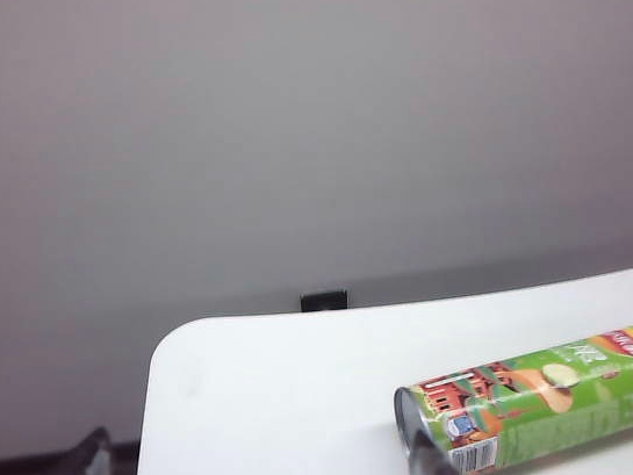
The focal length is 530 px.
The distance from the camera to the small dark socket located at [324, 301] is 96 centimeters.
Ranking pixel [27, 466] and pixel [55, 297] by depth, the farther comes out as pixel [27, 466].
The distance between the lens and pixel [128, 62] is 67 centimeters.
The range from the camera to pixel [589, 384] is 36 centimeters.
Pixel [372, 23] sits 69 centimeters from the camera.
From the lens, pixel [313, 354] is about 48 centimeters away.
